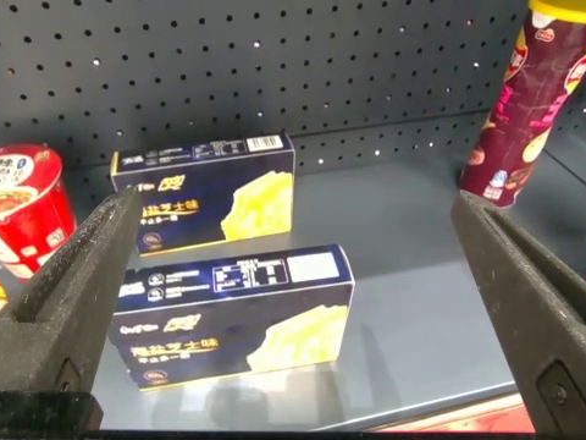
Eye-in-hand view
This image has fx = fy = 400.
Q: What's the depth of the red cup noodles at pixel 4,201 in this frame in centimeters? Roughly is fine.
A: 29 centimeters.
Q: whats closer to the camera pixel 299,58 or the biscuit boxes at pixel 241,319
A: The biscuit boxes at pixel 241,319.
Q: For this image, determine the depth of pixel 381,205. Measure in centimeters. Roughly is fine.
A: 47 centimeters.
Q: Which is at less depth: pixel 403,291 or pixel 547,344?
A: Pixel 547,344.
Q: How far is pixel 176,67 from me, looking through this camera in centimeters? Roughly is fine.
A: 37 centimeters.
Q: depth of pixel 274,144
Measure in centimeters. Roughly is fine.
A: 37 centimeters.
